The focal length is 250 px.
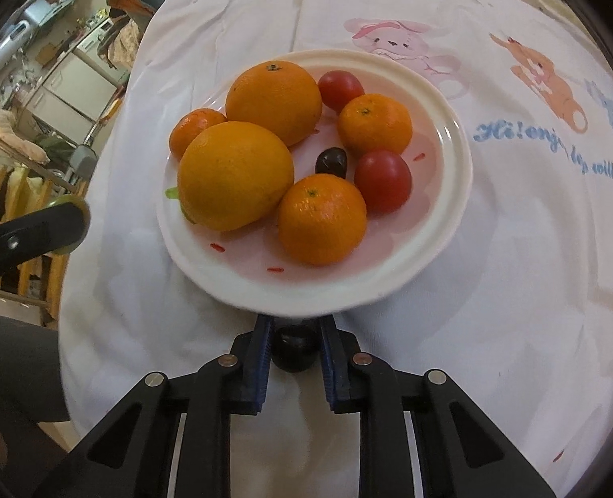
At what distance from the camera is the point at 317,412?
0.349 feet

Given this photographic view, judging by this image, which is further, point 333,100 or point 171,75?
point 171,75

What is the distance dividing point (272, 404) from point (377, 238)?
103mm

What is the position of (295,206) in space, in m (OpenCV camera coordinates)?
(-0.005, -0.018, 0.105)

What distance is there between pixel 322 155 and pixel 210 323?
0.114 metres

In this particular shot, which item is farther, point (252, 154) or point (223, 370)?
point (252, 154)

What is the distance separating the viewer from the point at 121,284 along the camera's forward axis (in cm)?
14.3

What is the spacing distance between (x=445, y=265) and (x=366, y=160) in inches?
2.61

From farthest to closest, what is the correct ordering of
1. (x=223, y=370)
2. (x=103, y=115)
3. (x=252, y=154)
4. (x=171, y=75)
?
(x=103, y=115), (x=171, y=75), (x=252, y=154), (x=223, y=370)

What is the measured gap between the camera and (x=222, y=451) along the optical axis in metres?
0.041

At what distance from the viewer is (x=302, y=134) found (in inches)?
5.55

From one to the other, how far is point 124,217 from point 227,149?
121 millimetres

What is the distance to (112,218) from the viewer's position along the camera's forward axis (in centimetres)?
15.2

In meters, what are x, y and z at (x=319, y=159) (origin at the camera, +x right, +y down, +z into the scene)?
(0.007, -0.049, 0.129)

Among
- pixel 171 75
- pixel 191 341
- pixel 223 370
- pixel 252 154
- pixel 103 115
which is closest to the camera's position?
pixel 223 370

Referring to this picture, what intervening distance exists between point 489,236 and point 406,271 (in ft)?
0.199

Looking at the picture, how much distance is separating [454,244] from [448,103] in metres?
0.086

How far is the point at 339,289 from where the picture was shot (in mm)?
106

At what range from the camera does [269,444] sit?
4.08 inches

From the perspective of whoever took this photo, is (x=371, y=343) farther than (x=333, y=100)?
No

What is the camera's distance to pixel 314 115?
0.445ft

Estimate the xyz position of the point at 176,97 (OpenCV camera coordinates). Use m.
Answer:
(-0.126, -0.151, 0.186)

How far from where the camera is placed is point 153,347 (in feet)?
0.431
